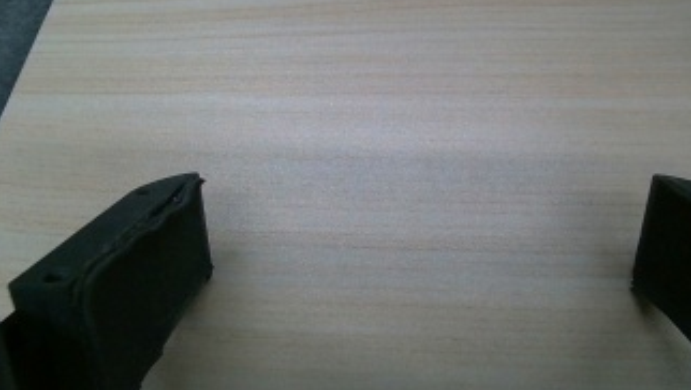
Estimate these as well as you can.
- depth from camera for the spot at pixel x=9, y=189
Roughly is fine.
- 126 millimetres
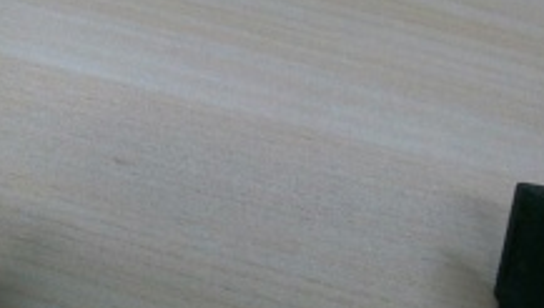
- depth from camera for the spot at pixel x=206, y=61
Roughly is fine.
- 124 millimetres
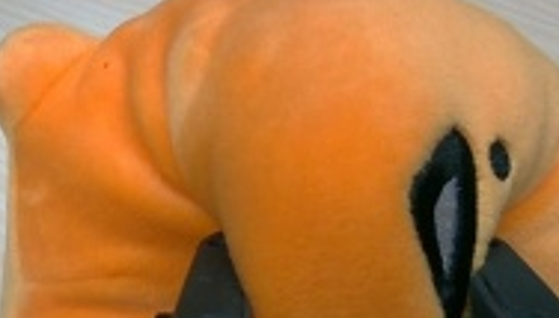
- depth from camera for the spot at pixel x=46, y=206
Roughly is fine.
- 117 millimetres
